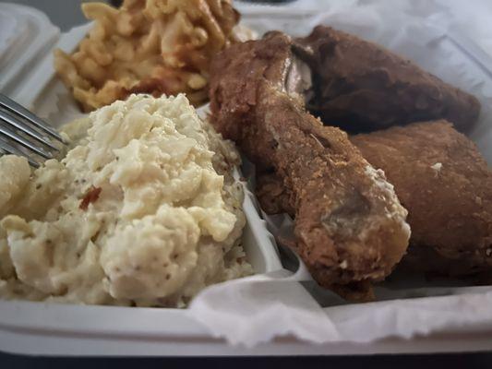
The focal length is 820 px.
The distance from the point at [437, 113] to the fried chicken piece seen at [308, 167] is 89 millimeters.
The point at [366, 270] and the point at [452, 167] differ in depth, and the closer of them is the point at [366, 270].
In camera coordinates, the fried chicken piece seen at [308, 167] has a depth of 284 millimeters.
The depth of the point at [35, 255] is 255 millimeters.
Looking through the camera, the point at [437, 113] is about 347 millimeters away.
